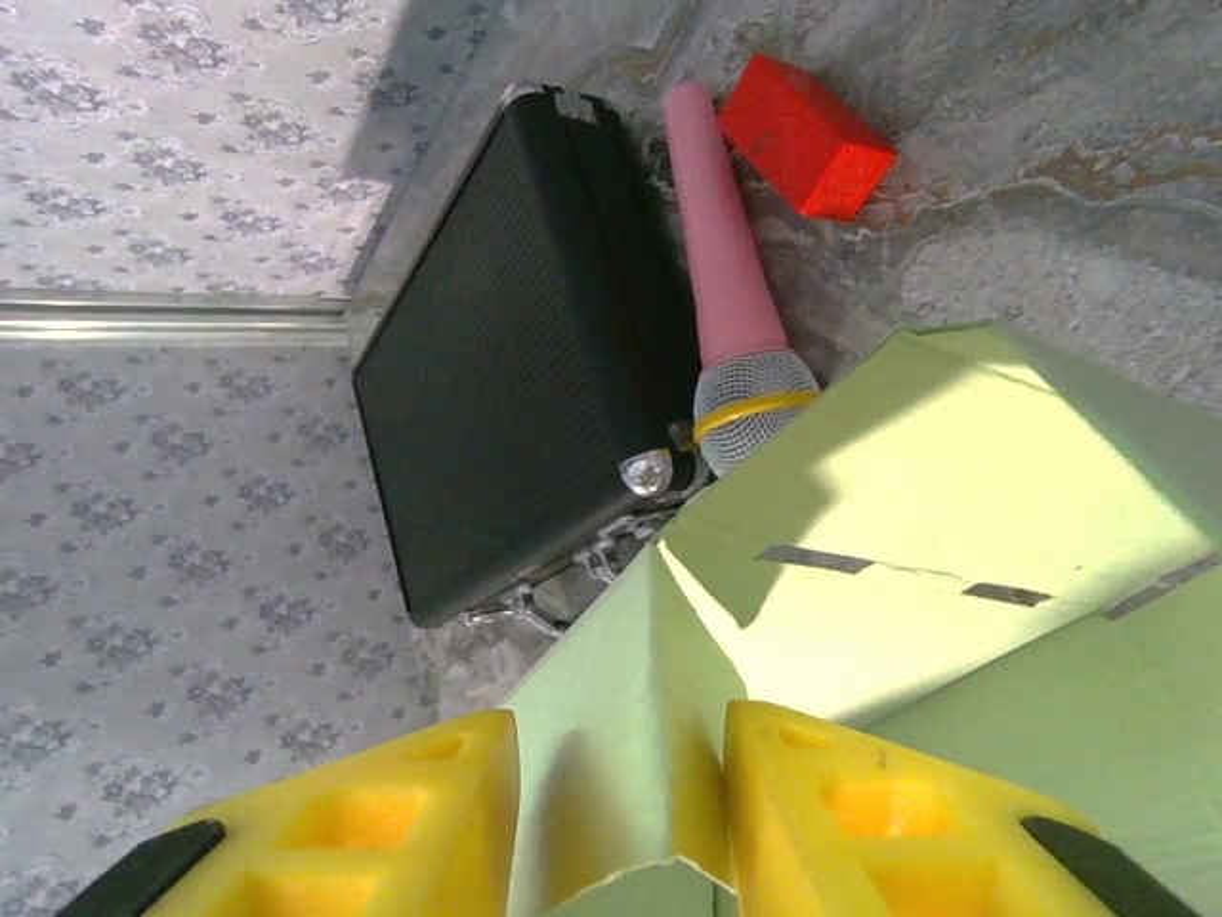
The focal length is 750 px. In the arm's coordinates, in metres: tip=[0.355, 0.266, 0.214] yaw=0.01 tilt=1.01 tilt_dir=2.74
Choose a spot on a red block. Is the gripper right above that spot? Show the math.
Red block: at (795, 132)
Going straight down, the gripper lands at: (622, 741)
Error right in the picture ≈ -0.113 m (measured in the arm's xy plane; from this camera angle, the point appears right of the landing spot)
Error up in the picture ≈ 0.132 m
Picture right, in the arm's axes = (cos(yaw), sin(yaw)) = (cos(0.01), sin(0.01)) = (1.000, 0.010)
Picture up, in the arm's axes = (-sin(yaw), cos(yaw)) = (-0.010, 1.000)
Move = error right × picture right + error up × picture up = -0.113 × (1.000, 0.010) + 0.132 × (-0.010, 1.000) = (-0.114, 0.131) m
Target = tip + move = (0.355, 0.266) + (-0.114, 0.131) = (0.241, 0.397) m
Length of the move = √((-0.114)² + 0.131²) = 0.174 m
Lined up (within 0.02 m)? 0.174 ≥ 0.02, so no
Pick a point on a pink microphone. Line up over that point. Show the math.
Pink microphone: at (757, 383)
Going straight down, the gripper lands at: (622, 741)
Error right in the picture ≈ -0.123 m (measured in the arm's xy plane; from this camera angle, the point appears right of the landing spot)
Error up in the picture ≈ 0.045 m
Picture right, in the arm's axes = (cos(yaw), sin(yaw)) = (cos(0.01), sin(0.01)) = (1.000, 0.010)
Picture up, in the arm's axes = (-sin(yaw), cos(yaw)) = (-0.010, 1.000)
Move = error right × picture right + error up × picture up = -0.123 × (1.000, 0.010) + 0.045 × (-0.010, 1.000) = (-0.123, 0.044) m
Target = tip + move = (0.355, 0.266) + (-0.123, 0.044) = (0.232, 0.310) m
Length of the move = √((-0.123)² + 0.044²) = 0.131 m
Lined up already (within 0.02 m)? 0.131 ≥ 0.02, so no
